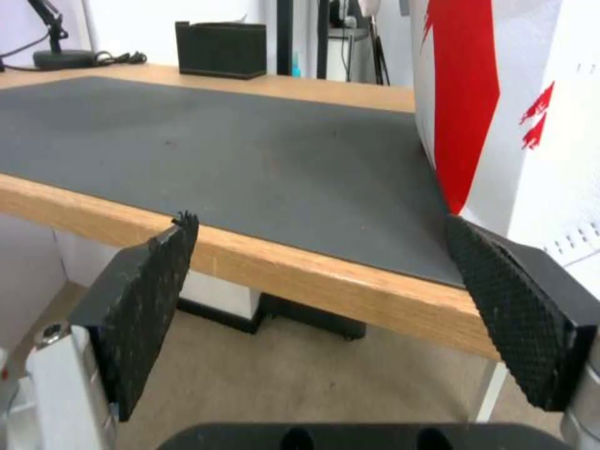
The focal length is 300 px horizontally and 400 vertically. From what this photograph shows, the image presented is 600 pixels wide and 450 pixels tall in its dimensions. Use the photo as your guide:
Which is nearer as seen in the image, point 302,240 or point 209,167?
point 302,240

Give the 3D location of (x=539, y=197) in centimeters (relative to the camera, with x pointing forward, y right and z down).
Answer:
(17.5, 13.8, -1.1)

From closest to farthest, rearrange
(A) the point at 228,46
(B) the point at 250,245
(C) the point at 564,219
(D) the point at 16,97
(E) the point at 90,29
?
(C) the point at 564,219
(B) the point at 250,245
(D) the point at 16,97
(A) the point at 228,46
(E) the point at 90,29

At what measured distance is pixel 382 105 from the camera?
56.9cm

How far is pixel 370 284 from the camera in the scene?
0.219 metres

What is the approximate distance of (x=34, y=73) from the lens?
73.6 cm

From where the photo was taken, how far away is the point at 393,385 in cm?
106.5

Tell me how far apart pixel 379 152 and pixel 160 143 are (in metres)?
0.279

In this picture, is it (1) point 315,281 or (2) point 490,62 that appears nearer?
(2) point 490,62

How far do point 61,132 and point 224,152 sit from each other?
24.3cm

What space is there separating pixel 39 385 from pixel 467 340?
0.229 meters

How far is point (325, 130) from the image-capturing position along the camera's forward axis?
0.443 meters

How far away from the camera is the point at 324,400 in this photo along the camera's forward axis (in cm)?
102.7

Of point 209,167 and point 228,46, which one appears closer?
point 209,167

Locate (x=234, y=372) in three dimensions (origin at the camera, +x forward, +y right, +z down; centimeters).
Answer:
(110.2, -24.3, 40.9)

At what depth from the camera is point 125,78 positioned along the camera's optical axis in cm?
71.4

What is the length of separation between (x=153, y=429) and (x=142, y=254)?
1072 mm

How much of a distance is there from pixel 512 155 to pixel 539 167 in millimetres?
13

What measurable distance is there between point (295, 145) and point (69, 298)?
1.455 meters

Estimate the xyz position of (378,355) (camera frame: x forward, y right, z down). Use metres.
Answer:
(1.155, 0.294, 0.382)

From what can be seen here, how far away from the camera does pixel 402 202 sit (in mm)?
296

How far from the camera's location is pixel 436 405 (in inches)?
39.78

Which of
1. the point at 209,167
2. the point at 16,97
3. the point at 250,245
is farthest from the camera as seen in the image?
the point at 16,97
